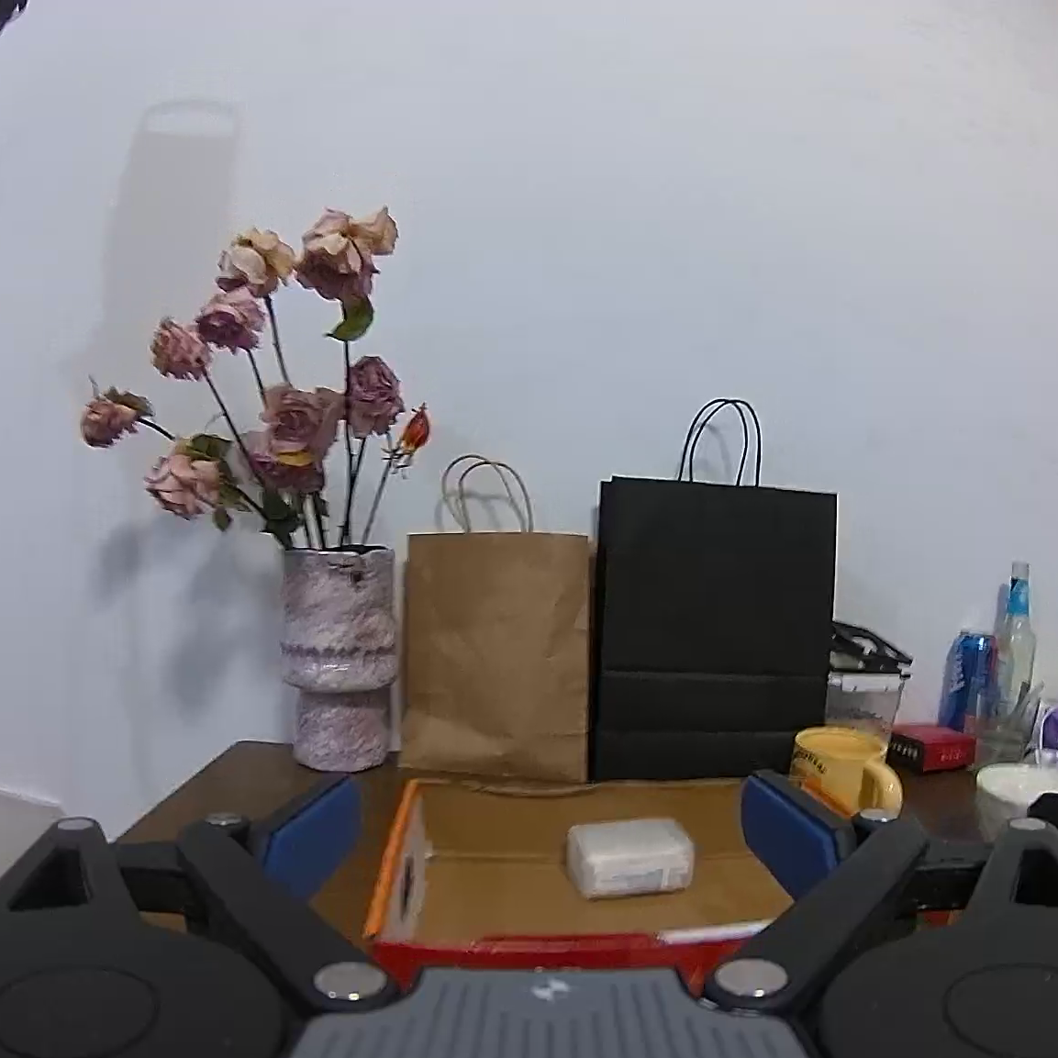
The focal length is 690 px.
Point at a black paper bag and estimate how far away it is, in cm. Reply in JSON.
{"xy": [712, 627], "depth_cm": 70.0}
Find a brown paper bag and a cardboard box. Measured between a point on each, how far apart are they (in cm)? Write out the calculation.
Brown paper bag: at (493, 602), depth: about 74.3 cm
Cardboard box: at (473, 888), depth: about 48.0 cm
Offset across the image: about 21.7 cm
Depth offset = 74.3 - 48.0 = 26.3 cm
Distance = sqrt(offset across the image^2 + depth offset^2) = sqrt(21.7^2 + 26.3^2) = 34.1 cm
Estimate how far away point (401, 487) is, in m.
0.782
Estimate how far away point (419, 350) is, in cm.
76.2
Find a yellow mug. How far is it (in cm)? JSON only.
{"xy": [840, 763], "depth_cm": 58.8}
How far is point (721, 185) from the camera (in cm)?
74.3
